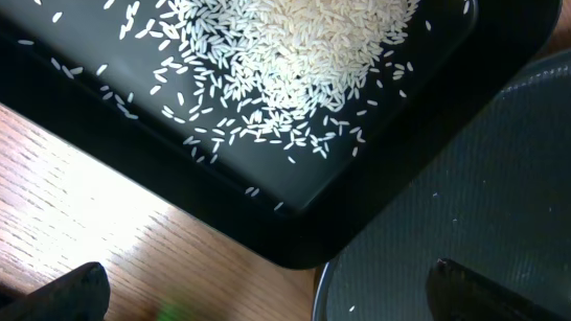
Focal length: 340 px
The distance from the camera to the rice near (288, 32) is 7 inches.
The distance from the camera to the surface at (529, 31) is 7 inches.
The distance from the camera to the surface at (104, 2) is 6 inches.
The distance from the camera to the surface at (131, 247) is 8 inches.
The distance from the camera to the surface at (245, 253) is 9 inches.
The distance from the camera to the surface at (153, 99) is 7 inches.
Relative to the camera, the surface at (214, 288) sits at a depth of 9 inches.
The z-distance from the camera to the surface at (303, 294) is 10 inches.
